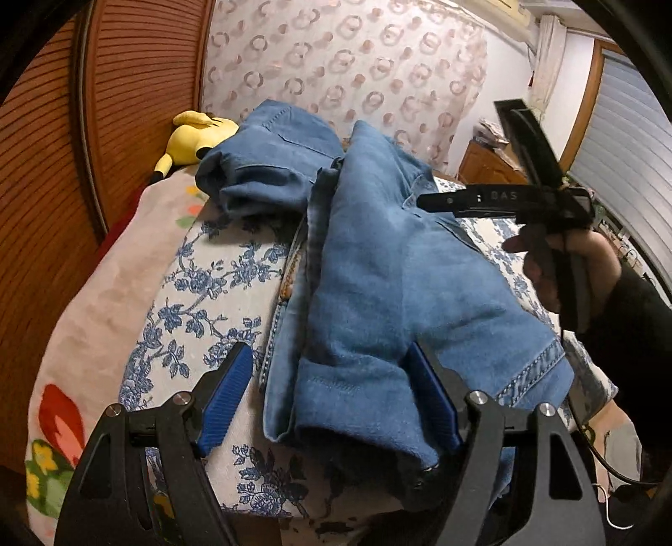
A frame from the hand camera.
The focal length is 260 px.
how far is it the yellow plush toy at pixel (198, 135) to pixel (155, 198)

approx. 28.5 centimetres

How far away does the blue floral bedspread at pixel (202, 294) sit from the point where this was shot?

approx. 16.5 centimetres

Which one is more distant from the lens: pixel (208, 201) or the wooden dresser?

the wooden dresser

